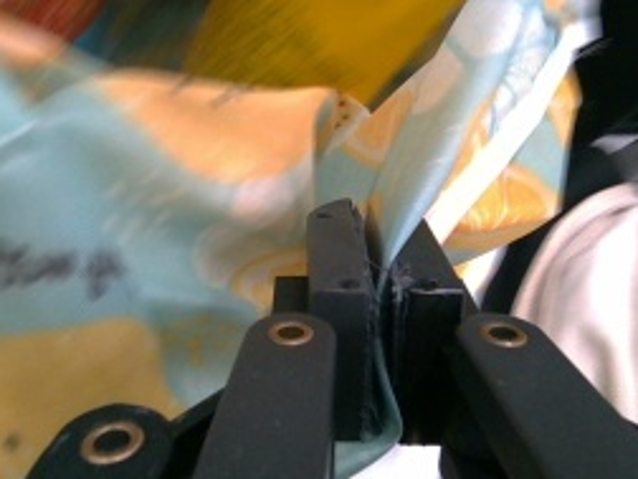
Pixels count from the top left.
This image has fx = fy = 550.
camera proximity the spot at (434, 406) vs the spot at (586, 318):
the spot at (434, 406)
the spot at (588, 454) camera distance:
5.5 cm
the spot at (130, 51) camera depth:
17.6 cm
